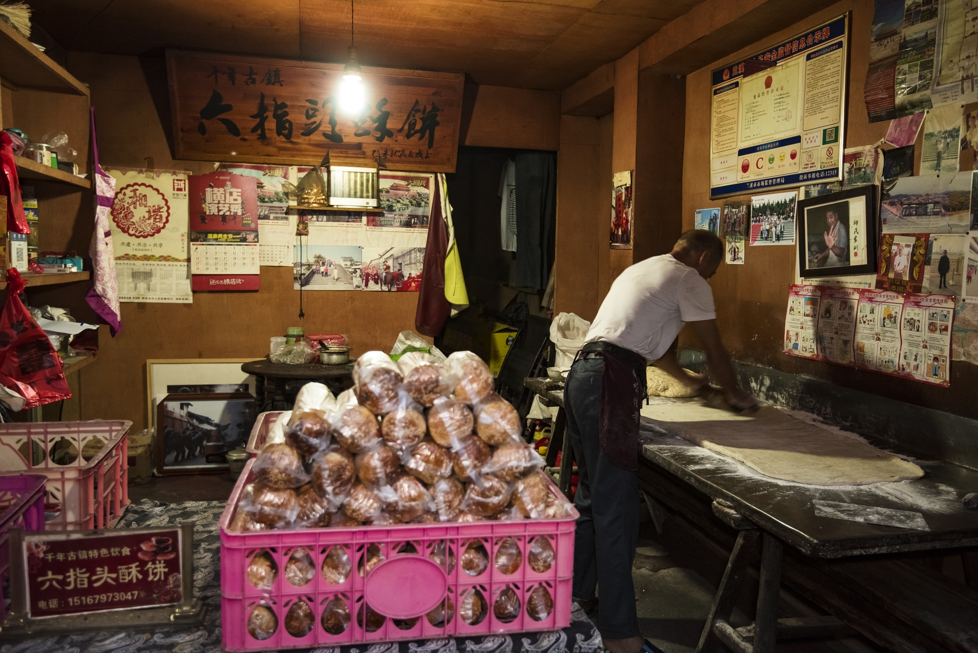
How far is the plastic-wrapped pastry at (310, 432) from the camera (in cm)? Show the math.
Edges: (284, 433), (331, 433)
True span ≈ 9.1 cm
Span in pixels = 331 - 284 = 47 px
Focal length ≈ 690 px
Distance = focal length × true span / span in pixels = 690 × 9.1 / 47 = 133.6 cm
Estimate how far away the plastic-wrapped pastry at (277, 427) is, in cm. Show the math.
Edges: (292, 411), (263, 447)
True span ≈ 10.2 cm
Span in pixels = √((292 - 263)² + (447 - 411)²) = 46 px
Distance = focal length × true span / span in pixels = 690 × 10.2 / 46 = 153.0 cm
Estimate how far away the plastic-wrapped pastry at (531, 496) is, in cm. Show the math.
Edges: (532, 470), (532, 518)
True span ≈ 9.4 cm
Span in pixels = 518 - 470 = 48 px
Distance = focal length × true span / span in pixels = 690 × 9.4 / 48 = 135.1 cm
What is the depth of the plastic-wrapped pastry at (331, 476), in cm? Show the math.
Edges: (335, 444), (335, 507)
True span ≈ 12.0 cm
Span in pixels = 507 - 444 = 63 px
Distance = focal length × true span / span in pixels = 690 × 12.0 / 63 = 131.4 cm
